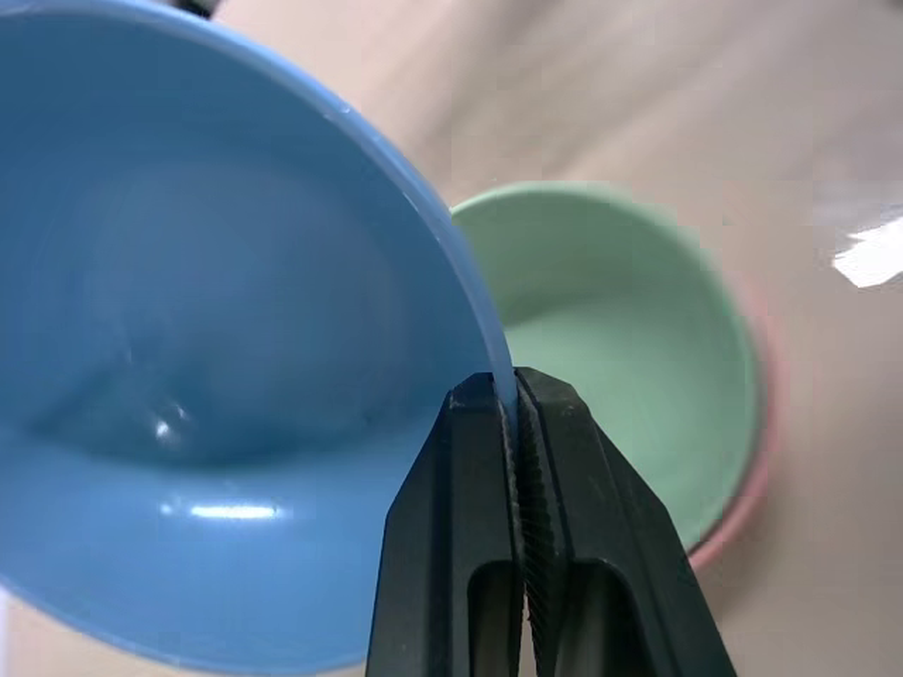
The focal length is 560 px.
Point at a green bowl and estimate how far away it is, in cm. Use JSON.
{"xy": [621, 340], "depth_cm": 22.3}
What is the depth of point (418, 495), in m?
0.067
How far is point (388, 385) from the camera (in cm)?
12.7
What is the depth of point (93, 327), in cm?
14.0
